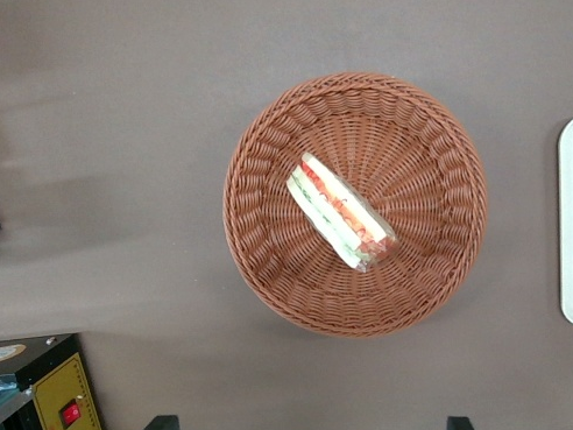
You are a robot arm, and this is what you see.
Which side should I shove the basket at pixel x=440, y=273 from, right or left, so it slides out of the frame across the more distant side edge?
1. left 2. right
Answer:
2
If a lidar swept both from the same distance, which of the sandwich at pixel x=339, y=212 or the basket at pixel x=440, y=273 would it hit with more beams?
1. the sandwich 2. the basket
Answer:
2
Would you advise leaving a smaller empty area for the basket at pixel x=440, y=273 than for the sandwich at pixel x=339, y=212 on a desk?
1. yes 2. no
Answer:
2
